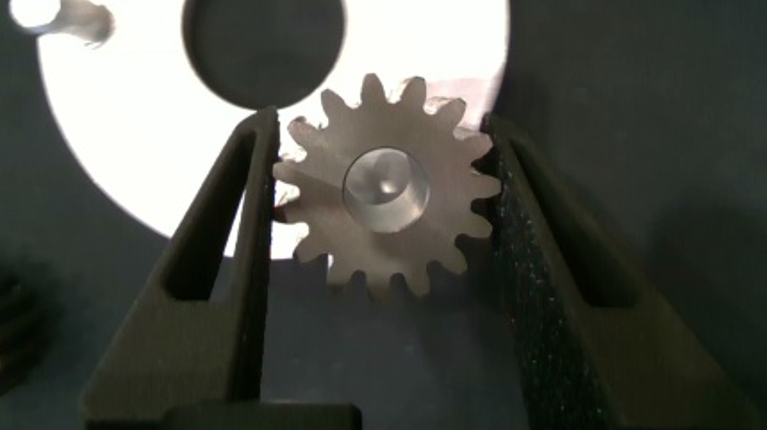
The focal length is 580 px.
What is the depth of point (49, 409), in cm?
18.6
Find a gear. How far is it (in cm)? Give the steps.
Position in the image: (387, 181)
Edge pixels: (383, 85), (391, 276)
Size in pixels = √((391 − 383)² + (276 − 85)²) = 191 px
True size ≈ 3.6 cm
Depth = focal length × true size / size in pixels = 580 × 3.6 / 191 = 10.9 cm
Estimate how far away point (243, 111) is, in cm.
17.0
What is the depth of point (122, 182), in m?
0.174
